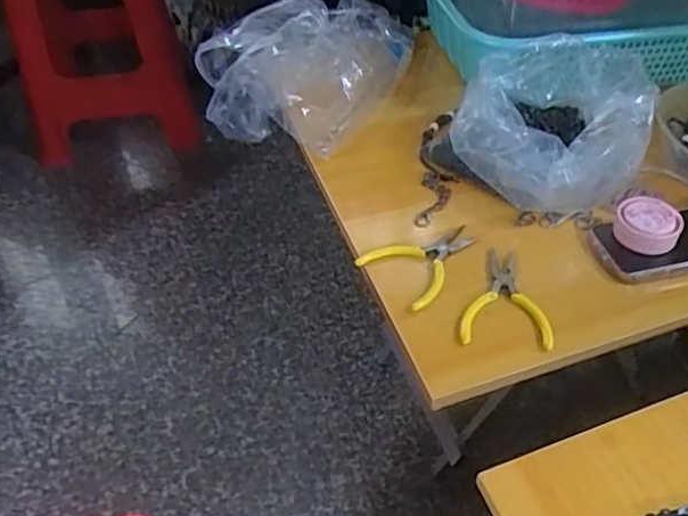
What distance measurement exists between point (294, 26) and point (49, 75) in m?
0.976

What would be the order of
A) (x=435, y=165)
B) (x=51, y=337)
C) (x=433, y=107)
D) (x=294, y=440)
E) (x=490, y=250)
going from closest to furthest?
(x=490, y=250) < (x=435, y=165) < (x=433, y=107) < (x=294, y=440) < (x=51, y=337)

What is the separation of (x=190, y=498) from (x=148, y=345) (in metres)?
0.299

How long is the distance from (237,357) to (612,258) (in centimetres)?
72.6

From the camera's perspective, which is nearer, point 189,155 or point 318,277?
point 318,277

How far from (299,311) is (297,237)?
0.195m

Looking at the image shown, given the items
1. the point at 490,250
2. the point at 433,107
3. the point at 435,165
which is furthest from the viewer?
the point at 433,107

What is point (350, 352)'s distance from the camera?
1.138 m

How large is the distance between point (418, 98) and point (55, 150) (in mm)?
1168

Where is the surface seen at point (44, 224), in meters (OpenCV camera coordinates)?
(-0.593, -0.066, 1.399)

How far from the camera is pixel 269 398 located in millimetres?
1079

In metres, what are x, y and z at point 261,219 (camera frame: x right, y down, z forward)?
(-0.168, -0.081, 1.400)

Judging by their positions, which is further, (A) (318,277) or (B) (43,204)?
(B) (43,204)

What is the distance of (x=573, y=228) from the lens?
62.4cm

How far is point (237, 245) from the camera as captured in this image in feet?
4.414

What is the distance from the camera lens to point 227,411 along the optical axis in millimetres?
1067

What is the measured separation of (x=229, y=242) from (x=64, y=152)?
58.9cm

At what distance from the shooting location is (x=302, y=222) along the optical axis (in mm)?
1385

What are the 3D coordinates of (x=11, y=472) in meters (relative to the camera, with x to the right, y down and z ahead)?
(-0.472, 0.309, 1.006)

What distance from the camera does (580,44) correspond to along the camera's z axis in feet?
2.326

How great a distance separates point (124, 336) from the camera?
117.6 centimetres

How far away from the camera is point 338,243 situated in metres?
1.318

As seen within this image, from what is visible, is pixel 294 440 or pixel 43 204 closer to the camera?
pixel 294 440
